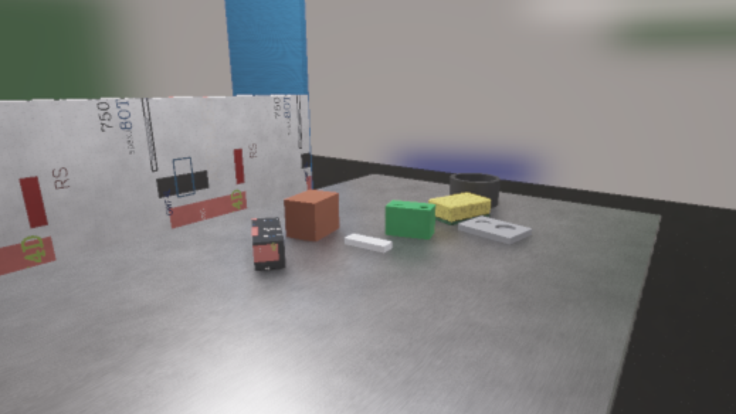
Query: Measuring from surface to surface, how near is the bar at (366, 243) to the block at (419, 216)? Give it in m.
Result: 0.043 m
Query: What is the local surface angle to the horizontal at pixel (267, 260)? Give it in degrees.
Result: 90 degrees
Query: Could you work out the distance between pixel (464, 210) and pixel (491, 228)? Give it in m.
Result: 0.068 m
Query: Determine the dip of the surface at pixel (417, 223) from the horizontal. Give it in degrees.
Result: 90 degrees
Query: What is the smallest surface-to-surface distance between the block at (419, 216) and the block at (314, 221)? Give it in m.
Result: 0.074 m
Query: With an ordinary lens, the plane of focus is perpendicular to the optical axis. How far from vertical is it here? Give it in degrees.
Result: 15 degrees
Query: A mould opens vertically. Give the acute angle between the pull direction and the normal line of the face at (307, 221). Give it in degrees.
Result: 90 degrees
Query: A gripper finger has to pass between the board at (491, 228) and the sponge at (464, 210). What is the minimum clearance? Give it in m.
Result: 0.010 m
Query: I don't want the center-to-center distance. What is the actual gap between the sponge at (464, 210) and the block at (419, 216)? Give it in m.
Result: 0.044 m
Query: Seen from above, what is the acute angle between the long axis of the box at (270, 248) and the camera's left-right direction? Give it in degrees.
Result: 76 degrees
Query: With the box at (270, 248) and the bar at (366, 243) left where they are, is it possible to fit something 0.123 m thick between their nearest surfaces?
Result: no
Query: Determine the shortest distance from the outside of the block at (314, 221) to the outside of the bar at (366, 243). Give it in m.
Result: 0.041 m
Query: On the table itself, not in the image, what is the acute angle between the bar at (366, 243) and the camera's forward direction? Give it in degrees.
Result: 57 degrees
